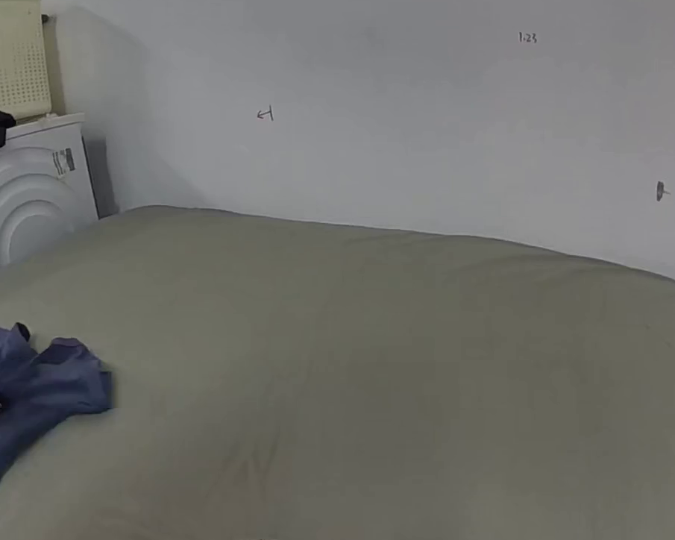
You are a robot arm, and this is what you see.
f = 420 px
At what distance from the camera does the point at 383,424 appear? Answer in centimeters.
About 36.2 centimeters.

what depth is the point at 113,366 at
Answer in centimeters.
About 44.1 centimeters.

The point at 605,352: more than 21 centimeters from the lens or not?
Yes.

